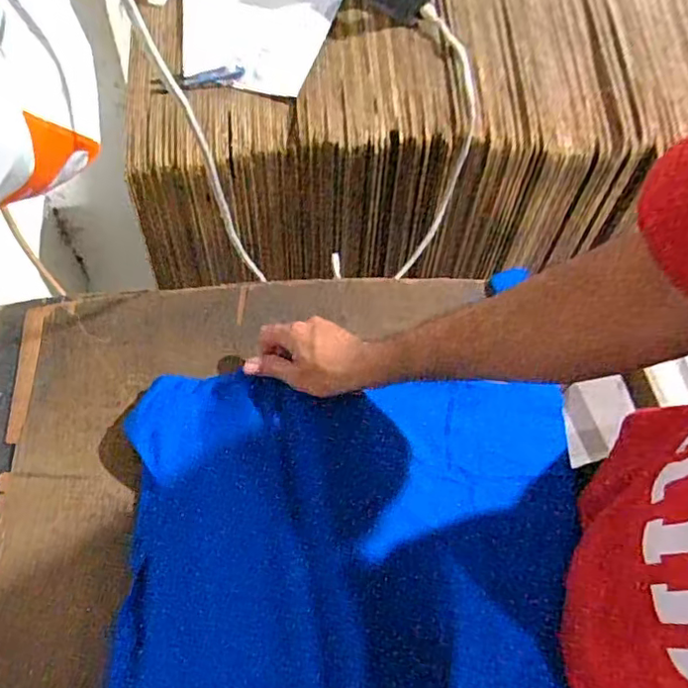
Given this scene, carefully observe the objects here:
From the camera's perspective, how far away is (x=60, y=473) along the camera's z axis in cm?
55.9

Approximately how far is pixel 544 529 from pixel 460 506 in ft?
0.272

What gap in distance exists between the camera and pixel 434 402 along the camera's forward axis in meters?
0.632

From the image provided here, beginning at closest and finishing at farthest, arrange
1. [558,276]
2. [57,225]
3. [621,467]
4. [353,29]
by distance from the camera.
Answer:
1. [558,276]
2. [621,467]
3. [353,29]
4. [57,225]

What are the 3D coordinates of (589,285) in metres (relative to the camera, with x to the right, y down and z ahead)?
(0.159, -0.032, 0.446)

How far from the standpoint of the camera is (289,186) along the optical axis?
806 mm

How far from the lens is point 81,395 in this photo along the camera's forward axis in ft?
2.035

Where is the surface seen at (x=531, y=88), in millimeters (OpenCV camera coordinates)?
(214, -300, 849)

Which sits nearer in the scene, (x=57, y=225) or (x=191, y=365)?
(x=191, y=365)

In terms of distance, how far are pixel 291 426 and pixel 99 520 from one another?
22.8 centimetres

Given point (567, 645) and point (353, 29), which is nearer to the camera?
point (567, 645)

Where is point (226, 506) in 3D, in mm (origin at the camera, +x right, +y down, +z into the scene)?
(-125, 171, 567)

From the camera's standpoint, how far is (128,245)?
3.355 feet

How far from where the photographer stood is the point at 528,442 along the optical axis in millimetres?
638

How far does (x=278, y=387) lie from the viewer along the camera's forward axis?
0.611m

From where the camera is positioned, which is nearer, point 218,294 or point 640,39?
point 218,294

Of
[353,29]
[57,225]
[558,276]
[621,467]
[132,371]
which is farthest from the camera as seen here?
[57,225]

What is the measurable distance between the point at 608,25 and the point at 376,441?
657 millimetres

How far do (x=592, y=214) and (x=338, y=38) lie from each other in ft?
1.367

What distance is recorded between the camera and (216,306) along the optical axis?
68.0cm

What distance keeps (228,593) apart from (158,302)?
34.9 cm

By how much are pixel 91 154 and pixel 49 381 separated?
27.7 centimetres

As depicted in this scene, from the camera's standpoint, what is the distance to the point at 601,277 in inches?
17.42
